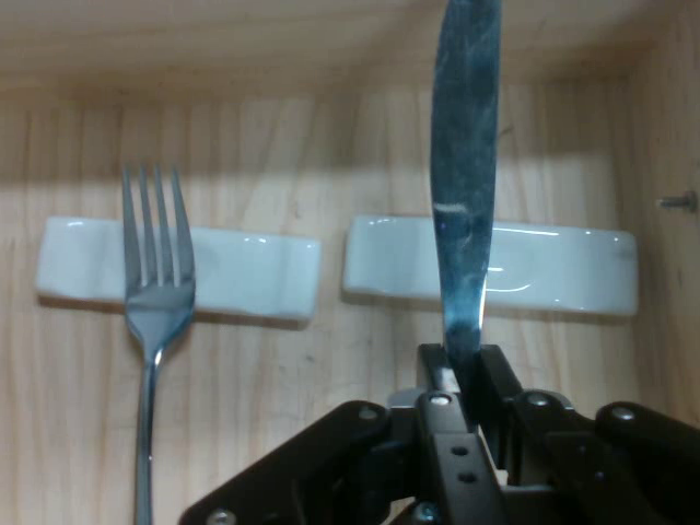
In the depth comparison of the knife at x=464, y=186 and the metal fork at x=158, y=284, the closer one is the knife.
The spot at x=378, y=368 has a depth from the camera of 26.5 cm.
The depth of the spot at x=312, y=249 is 26.9 cm.
From the lens, the spot at x=599, y=371 is about 26.2 cm away.
From where the picture was taken, the spot at x=127, y=156 is about 28.9 cm away.
The straight-line distance between the spot at x=312, y=249 and the metal fork at x=158, y=284 is 6.3 cm.
The spot at x=606, y=49 lies at roughly 26.5 cm from the camera.
The distance from the camera to the spot at x=129, y=201 is 27.5 cm.
